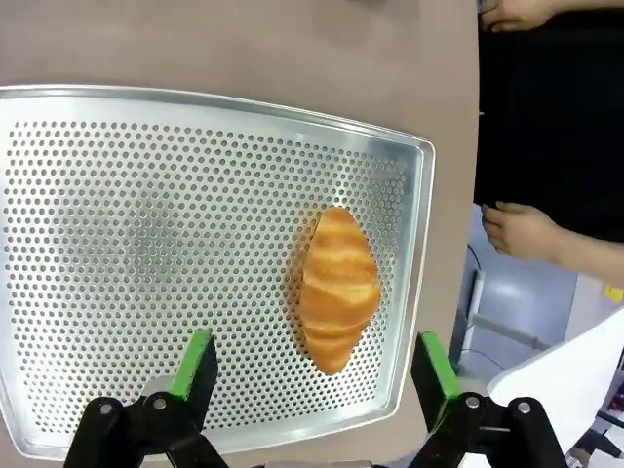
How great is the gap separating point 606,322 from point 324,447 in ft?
3.178

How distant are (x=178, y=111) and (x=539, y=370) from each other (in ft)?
2.407

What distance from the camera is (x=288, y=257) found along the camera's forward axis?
29.4 cm

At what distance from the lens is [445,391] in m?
0.097

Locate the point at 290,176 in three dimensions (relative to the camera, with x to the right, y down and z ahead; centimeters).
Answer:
(-1.8, -5.2, 28.3)

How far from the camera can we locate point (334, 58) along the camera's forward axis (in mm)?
285

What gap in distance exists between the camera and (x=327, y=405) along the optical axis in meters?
0.335

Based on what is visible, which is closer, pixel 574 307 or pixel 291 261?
pixel 291 261

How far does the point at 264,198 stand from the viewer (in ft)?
0.906

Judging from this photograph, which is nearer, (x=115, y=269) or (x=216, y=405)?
(x=115, y=269)

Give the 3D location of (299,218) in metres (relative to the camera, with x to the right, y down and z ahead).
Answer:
(-0.011, -0.018, 0.293)

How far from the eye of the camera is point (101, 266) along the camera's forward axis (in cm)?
22.8

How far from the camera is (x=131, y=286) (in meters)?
0.240

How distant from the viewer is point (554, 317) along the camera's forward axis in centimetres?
234.4

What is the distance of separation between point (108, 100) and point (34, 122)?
6.0 cm

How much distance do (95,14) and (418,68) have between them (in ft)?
1.008

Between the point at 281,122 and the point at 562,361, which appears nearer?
the point at 281,122

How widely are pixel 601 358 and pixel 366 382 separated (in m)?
1.014

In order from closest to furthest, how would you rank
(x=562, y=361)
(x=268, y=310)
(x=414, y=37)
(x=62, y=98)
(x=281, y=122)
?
(x=62, y=98)
(x=281, y=122)
(x=268, y=310)
(x=414, y=37)
(x=562, y=361)

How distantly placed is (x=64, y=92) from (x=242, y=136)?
0.143 meters

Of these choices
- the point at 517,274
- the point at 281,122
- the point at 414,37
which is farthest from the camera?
the point at 517,274

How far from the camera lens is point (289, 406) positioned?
0.315 m

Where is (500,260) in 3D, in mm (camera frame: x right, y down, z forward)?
(1087, 115, 1846)
